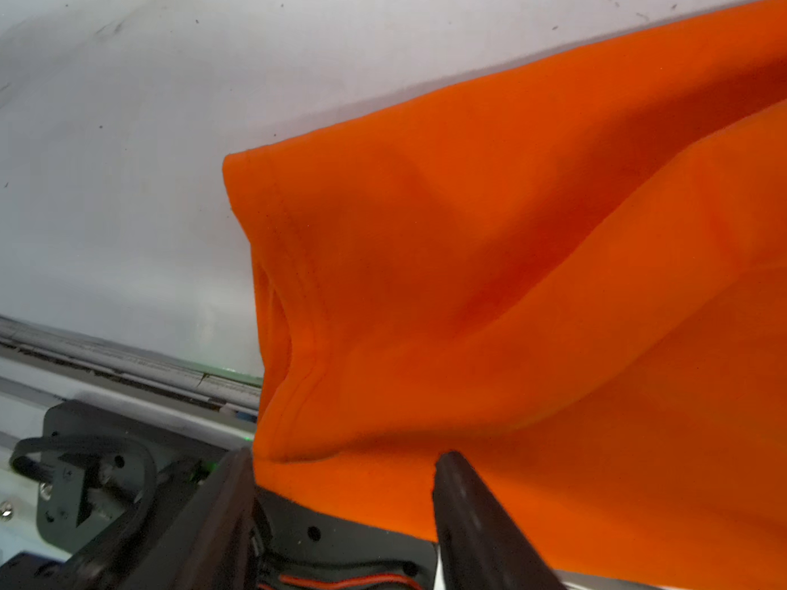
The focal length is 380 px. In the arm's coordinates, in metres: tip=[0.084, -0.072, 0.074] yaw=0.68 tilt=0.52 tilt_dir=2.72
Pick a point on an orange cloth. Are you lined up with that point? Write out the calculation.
Orange cloth: at (574, 206)
Spot straight below the gripper: (387, 386)
Error right in the picture ≈ 0.066 m
Error up in the picture ≈ 0.065 m
Picture right, in the arm's axes = (cos(yaw), sin(yaw)) = (cos(0.68), sin(0.68)) = (0.778, 0.629)
Picture up, in the arm's axes = (-sin(yaw), cos(yaw)) = (-0.629, 0.778)
Move = error right * picture right + error up * picture up = 0.066 * (0.778, 0.629) + 0.065 * (-0.629, 0.778) = (0.010, 0.092) m
New position = tip + move = (0.084, -0.072) + (0.010, 0.092) = (0.094, 0.020) m
Length of the move = sqrt(0.010^2 + 0.092^2) = 0.093 m
Lined up (within 0.02 m)? 0.093 >= 0.02, so no
